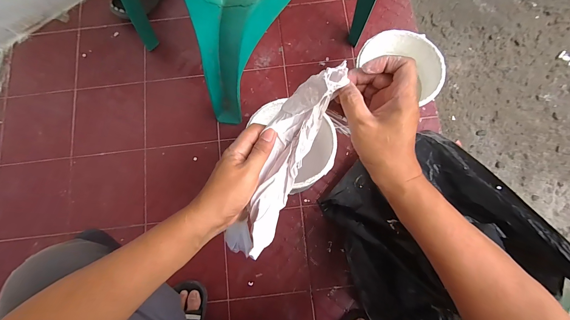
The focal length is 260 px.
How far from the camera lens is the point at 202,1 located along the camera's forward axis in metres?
0.42

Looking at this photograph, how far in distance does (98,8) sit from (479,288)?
113.9cm

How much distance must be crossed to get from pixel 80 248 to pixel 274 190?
295 mm

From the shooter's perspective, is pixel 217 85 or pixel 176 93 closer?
pixel 217 85

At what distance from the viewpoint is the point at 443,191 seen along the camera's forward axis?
0.55m

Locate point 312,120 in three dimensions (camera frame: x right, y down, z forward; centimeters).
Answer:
(3.1, -4.5, 30.3)

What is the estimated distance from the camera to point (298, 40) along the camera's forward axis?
30.60 inches

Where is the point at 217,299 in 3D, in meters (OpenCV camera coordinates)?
(-0.169, 0.349, 0.660)

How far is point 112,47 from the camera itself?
80.1 cm

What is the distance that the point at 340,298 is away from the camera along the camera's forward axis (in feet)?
2.13

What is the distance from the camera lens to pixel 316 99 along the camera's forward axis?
0.27 m

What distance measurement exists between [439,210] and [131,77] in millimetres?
861

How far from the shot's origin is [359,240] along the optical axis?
54.1cm

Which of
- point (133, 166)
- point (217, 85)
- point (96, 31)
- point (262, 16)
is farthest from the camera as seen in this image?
point (96, 31)

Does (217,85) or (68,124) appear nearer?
(217,85)

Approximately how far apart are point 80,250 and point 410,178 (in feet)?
1.45

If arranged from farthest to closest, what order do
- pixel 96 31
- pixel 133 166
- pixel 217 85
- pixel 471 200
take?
1. pixel 96 31
2. pixel 133 166
3. pixel 217 85
4. pixel 471 200

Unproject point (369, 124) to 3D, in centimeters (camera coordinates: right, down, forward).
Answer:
(8.4, -3.5, 26.1)

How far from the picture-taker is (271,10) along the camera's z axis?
1.484 feet

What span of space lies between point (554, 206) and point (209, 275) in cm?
95.1

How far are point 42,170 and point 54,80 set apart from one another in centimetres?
27.0

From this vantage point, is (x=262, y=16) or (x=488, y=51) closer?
(x=262, y=16)

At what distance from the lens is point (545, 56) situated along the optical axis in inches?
31.98
